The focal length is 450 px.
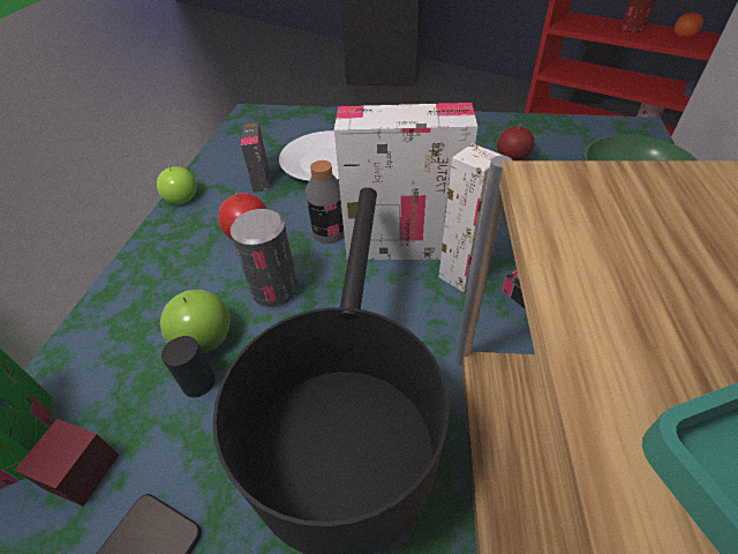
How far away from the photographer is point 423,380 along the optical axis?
1.456ft

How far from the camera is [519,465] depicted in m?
0.44

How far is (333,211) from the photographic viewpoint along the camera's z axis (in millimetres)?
650

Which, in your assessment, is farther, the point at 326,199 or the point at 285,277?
the point at 326,199

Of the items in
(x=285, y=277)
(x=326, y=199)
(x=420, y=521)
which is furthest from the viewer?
(x=326, y=199)

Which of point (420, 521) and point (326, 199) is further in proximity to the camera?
point (326, 199)

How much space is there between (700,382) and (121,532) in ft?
1.55

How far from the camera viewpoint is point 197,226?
73.2 centimetres

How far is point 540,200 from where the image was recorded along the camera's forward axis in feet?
1.02

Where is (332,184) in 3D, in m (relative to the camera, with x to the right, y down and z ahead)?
(-0.052, -0.131, 0.630)

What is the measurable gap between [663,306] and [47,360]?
2.140 feet

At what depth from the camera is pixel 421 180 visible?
561 millimetres

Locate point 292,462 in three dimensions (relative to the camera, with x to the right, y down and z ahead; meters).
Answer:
(-0.079, 0.189, 0.456)

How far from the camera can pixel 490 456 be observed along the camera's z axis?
44.3 centimetres

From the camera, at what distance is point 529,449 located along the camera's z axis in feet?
1.47

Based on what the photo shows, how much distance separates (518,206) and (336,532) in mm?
267

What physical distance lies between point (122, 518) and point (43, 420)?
156 mm
